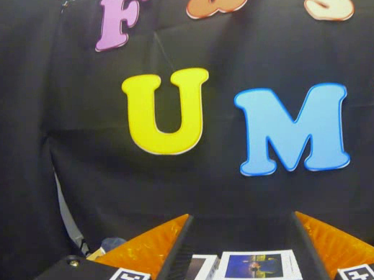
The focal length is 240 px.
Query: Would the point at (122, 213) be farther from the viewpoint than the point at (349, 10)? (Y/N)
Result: Y
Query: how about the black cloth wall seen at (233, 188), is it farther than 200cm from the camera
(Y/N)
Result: N
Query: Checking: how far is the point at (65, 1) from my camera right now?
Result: 110.9cm
